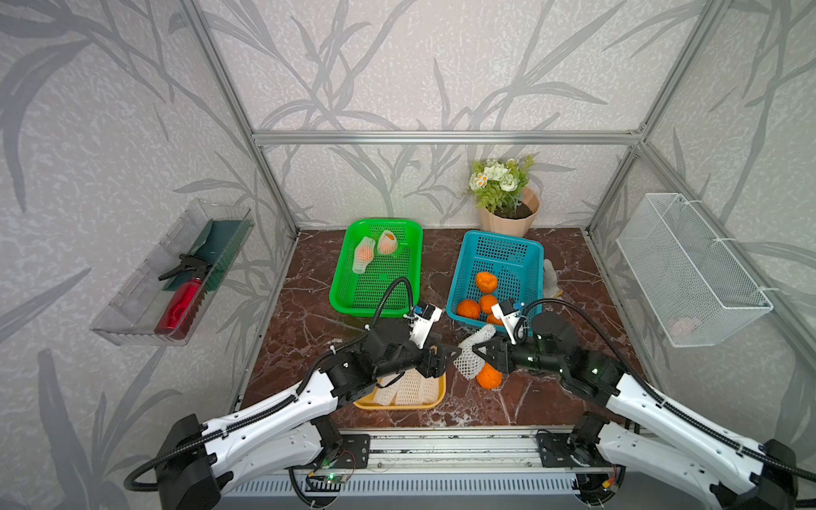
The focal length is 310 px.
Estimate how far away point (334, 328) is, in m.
0.966
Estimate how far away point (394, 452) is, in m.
0.761
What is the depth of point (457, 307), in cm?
93.5
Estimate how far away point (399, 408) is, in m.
0.808
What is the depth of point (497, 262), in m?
1.106
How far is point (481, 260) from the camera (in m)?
1.119
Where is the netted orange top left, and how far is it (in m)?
(364, 250), 1.069 m
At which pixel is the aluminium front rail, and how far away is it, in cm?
(388, 451), 76.1 cm
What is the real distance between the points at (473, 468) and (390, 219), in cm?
85.0
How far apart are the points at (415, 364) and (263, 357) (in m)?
0.532
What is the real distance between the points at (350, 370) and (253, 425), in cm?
15.8
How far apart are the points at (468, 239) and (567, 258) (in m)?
0.380
